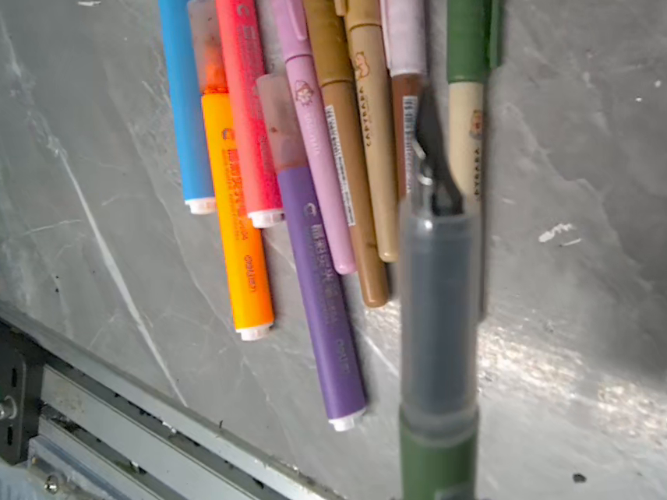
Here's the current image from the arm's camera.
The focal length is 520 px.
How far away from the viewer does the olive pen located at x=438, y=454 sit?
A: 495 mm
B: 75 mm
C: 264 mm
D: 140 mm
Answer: B
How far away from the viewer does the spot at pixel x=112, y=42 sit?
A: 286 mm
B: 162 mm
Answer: A
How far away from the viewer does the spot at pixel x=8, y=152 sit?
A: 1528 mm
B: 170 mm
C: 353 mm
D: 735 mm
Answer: C
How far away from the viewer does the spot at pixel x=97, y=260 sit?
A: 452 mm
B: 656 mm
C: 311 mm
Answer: C
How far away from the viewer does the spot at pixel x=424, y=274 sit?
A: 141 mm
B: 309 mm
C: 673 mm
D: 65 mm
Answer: D
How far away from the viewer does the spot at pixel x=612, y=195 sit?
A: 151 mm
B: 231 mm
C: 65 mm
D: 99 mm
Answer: A
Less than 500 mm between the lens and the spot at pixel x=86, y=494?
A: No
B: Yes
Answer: B
